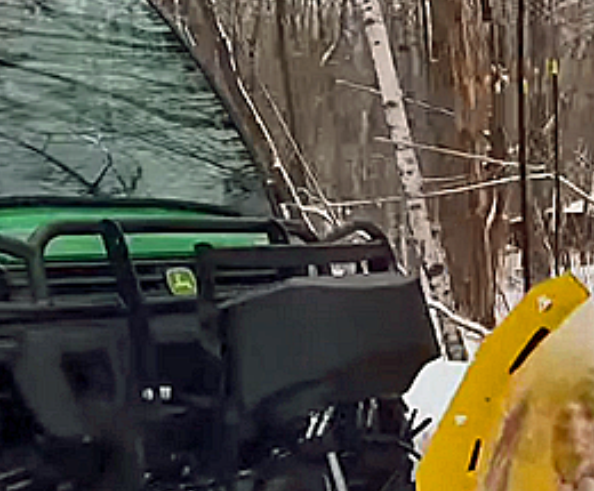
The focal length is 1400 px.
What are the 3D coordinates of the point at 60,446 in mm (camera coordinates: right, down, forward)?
(-553, 469, 3244)

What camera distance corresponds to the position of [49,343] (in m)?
3.01

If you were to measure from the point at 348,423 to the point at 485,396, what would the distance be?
0.99 m

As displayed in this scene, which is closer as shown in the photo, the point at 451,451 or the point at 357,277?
the point at 451,451

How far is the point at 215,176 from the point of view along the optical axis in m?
4.03

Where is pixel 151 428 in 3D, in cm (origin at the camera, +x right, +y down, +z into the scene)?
(-33, 41, 312)

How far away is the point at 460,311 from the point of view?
10218mm

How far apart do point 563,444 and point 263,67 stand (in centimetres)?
2017

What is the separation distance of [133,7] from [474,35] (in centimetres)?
608

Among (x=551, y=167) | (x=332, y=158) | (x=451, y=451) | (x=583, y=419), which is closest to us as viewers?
(x=451, y=451)

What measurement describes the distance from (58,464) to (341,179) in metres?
20.2

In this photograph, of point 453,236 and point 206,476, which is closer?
point 206,476

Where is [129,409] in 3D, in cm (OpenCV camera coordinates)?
(-37, 36, 306)

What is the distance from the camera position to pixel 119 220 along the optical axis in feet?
11.0

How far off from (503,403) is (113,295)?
105cm

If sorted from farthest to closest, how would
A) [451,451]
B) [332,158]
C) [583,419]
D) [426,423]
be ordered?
1. [332,158]
2. [426,423]
3. [583,419]
4. [451,451]

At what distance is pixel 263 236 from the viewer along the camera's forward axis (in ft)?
12.5

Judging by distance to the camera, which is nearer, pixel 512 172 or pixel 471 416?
pixel 471 416

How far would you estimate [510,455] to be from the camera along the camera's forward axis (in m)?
2.62

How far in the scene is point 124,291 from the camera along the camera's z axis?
3.12m

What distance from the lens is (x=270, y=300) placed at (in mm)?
3133

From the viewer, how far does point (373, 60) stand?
902 cm

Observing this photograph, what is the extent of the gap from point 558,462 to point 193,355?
879mm
